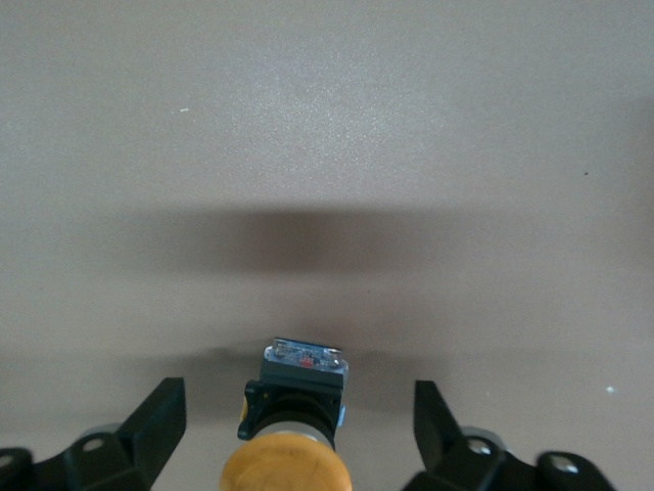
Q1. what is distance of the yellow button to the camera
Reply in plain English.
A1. Somewhere near 4.2 inches.

